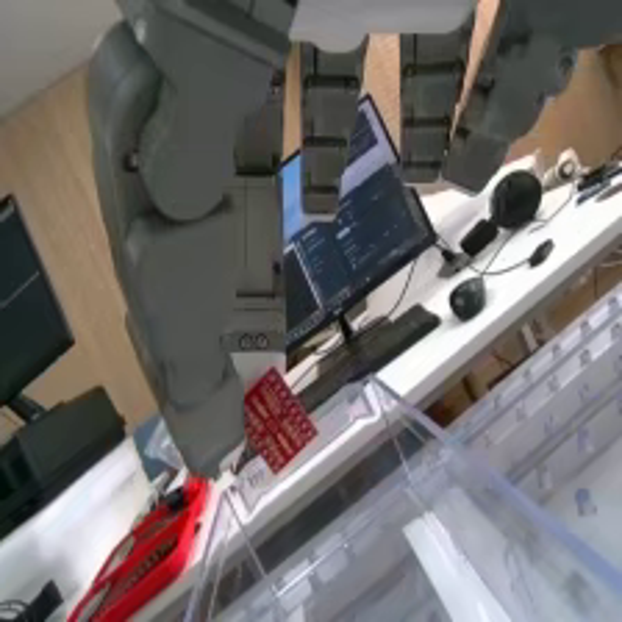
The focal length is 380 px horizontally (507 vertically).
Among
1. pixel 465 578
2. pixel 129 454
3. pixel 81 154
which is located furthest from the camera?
pixel 81 154

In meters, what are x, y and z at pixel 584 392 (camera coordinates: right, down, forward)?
(0.155, 0.036, 0.217)

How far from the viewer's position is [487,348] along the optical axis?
1.882ft

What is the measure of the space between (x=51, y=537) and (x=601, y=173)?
1.305 meters

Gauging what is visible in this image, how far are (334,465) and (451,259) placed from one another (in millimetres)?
868

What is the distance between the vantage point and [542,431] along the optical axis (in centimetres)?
21.4

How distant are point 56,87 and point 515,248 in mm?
2921

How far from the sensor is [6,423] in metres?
1.670

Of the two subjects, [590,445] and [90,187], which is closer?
[590,445]

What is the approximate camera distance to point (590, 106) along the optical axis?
108.39 inches

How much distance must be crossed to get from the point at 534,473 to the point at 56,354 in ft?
3.455

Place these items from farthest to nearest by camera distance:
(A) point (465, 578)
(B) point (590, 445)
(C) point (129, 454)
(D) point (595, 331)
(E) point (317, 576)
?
(C) point (129, 454)
(D) point (595, 331)
(E) point (317, 576)
(B) point (590, 445)
(A) point (465, 578)

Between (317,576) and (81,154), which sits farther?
(81,154)

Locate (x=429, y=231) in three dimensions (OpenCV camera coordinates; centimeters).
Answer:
(27.5, -14.2, 91.7)

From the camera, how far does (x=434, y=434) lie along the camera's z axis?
0.138 metres

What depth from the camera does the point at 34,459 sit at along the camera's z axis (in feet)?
2.691

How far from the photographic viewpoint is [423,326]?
2.366 ft

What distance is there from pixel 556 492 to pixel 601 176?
83.9 centimetres

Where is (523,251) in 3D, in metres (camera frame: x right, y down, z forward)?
(0.417, -0.088, 0.757)

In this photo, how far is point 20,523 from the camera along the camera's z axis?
2.662ft

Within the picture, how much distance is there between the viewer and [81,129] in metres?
2.528

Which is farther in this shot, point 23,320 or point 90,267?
point 90,267

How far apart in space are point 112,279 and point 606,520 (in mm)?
2830
